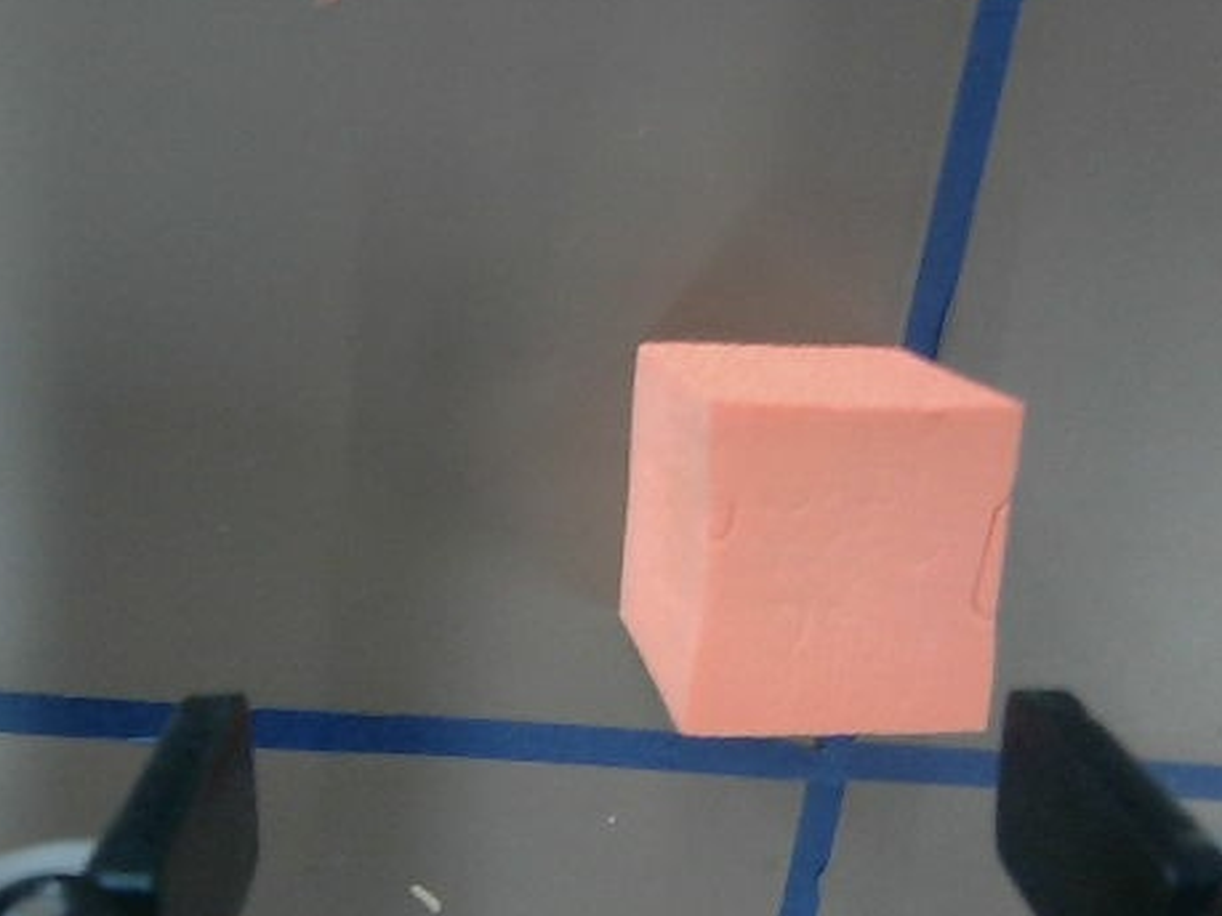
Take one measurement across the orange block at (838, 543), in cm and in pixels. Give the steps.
Real size ≈ 7.9 cm
Edges: (625, 530), (1003, 554)
Apparent size = √((1003 - 625)² + (554 - 530)²) = 379 px
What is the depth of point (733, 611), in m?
0.23
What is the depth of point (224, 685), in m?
0.28
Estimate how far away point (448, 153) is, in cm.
26.1
